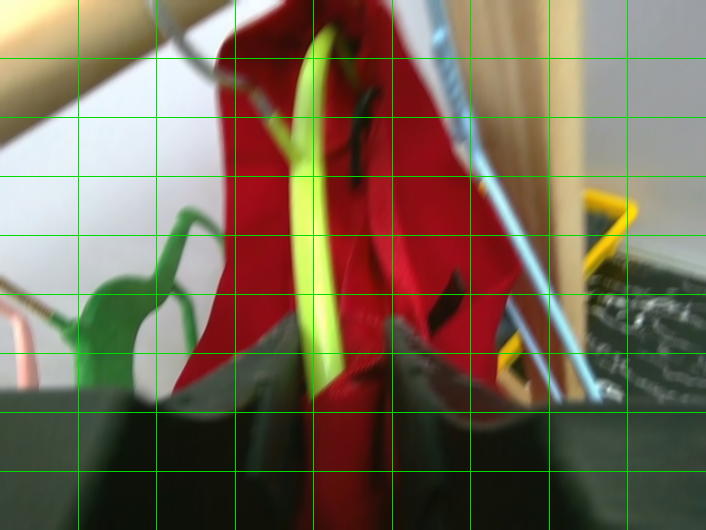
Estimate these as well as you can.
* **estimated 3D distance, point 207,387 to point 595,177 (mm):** 681
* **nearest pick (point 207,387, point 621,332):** point 207,387
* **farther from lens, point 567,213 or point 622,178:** point 622,178
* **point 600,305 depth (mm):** 601
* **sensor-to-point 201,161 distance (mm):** 468
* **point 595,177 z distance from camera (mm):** 625
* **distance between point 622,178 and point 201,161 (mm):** 556
